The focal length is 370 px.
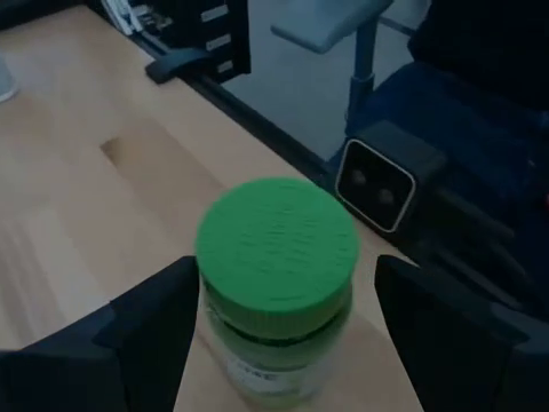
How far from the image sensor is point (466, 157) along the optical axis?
0.488 m

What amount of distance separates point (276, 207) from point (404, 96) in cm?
55.5

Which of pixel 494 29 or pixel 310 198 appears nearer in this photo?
pixel 310 198

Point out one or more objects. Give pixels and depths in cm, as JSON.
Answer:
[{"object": "cap", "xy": [277, 246], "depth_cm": 9.0}]

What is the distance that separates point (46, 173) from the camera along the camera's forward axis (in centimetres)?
24.7

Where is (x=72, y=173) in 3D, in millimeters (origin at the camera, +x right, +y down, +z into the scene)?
(-139, -22, 247)

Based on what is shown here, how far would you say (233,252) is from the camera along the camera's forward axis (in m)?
0.089

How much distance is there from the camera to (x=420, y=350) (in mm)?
85

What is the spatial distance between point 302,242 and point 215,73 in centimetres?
29.6

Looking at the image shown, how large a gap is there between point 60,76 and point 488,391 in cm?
38.1

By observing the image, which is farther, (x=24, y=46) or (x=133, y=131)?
(x=24, y=46)

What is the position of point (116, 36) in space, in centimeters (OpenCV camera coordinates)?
(-16.3, -17.5, 37.3)

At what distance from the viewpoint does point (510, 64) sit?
0.488 meters

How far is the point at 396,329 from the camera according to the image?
9.6 centimetres

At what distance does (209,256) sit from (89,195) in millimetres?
181

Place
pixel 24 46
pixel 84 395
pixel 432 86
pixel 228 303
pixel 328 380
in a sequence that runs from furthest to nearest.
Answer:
pixel 432 86, pixel 24 46, pixel 328 380, pixel 228 303, pixel 84 395

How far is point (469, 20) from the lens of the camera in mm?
507

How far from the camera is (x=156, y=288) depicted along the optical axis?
0.081 meters
